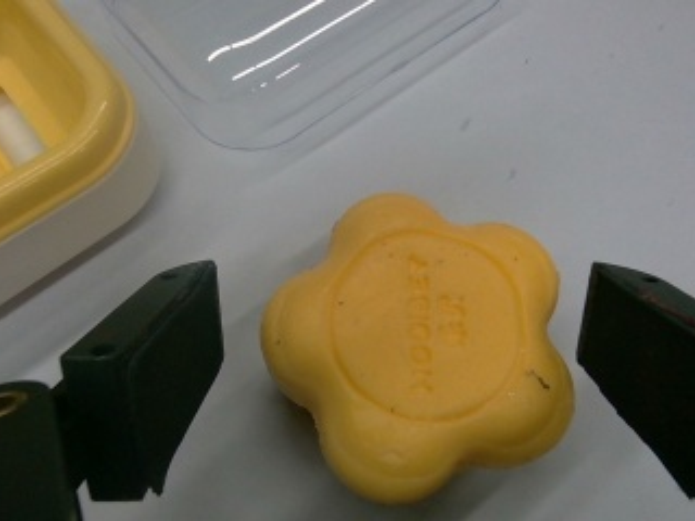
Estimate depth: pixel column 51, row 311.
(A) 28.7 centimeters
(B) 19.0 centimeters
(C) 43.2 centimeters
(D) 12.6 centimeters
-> D
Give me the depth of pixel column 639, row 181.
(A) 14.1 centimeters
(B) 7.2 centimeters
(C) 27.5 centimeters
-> A
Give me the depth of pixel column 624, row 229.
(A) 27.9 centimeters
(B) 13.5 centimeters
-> B
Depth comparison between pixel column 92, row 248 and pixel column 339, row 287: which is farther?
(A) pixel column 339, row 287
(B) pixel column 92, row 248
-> B
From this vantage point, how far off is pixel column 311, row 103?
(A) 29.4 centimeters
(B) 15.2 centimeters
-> B
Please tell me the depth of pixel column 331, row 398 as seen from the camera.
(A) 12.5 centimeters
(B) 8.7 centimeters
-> B
